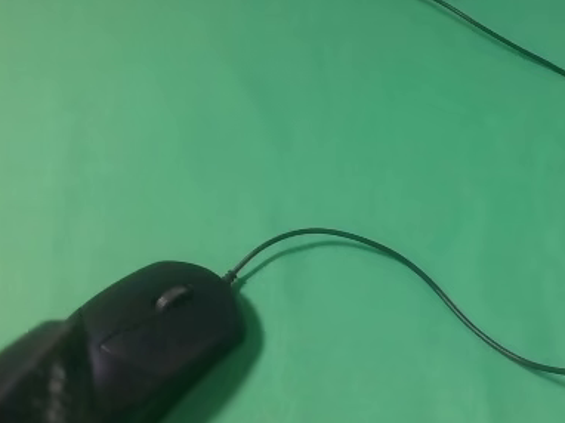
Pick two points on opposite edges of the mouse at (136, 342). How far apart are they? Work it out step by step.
Real size ≈ 6.0 cm
Opposite edges: (92, 298), (186, 393)
Apparent size = √((186 - 92)² + (393 - 298)²) = 134 px
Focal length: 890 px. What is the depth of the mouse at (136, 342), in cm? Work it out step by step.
Depth = focal length · real size / apparent size = 890 · 6.0 / 134 = 39.9 cm
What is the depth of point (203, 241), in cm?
44.9
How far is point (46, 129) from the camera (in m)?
0.514
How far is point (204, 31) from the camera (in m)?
0.561
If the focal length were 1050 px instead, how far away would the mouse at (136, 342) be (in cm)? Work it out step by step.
Depth = focal length · real size / apparent size = 1050 · 6.0 / 134 = 47.0 cm
